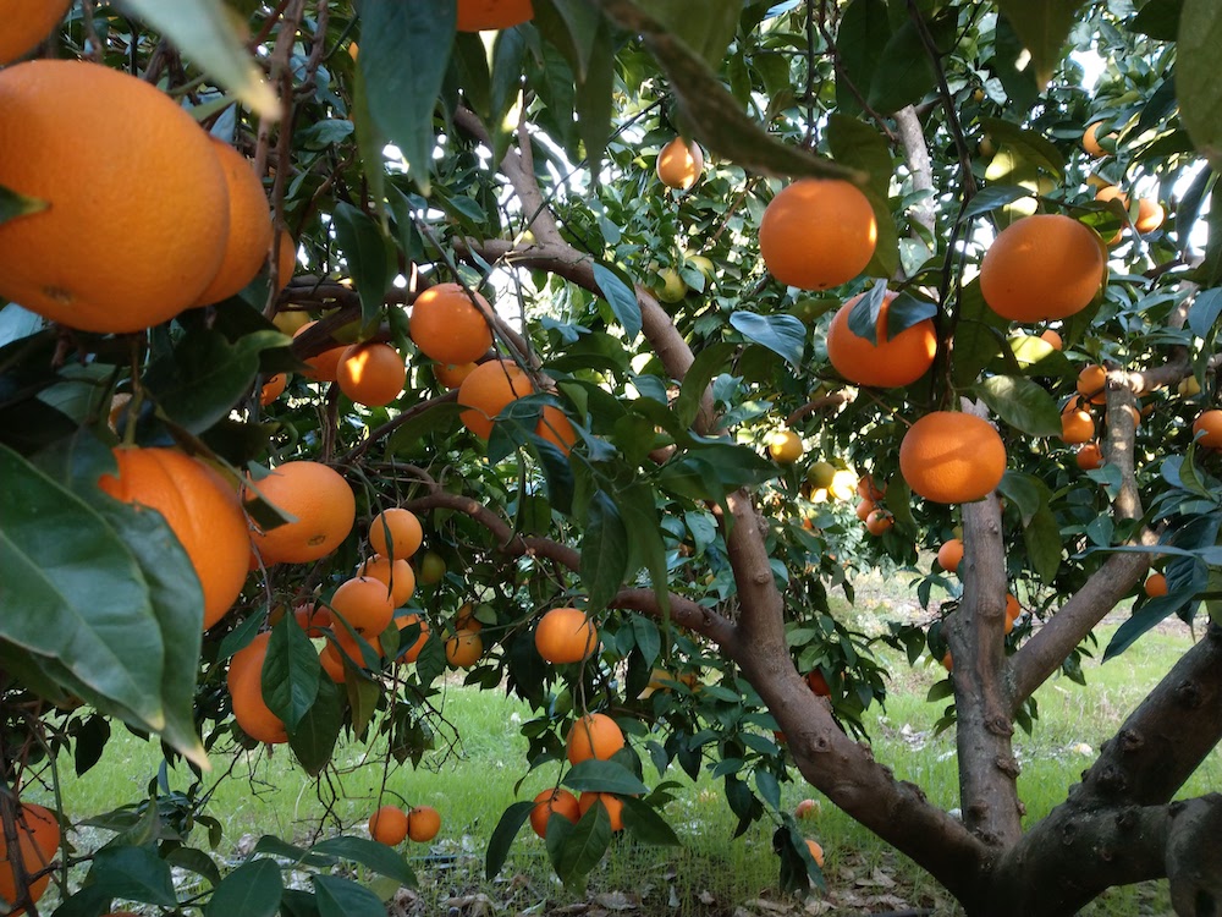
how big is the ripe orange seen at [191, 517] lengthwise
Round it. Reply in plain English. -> Measured end to end, the ripe orange seen at [191, 517] is approximately 8 cm.
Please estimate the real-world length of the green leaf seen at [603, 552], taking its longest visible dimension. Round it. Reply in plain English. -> Tip to tip, the green leaf seen at [603, 552] measures about 8 cm.
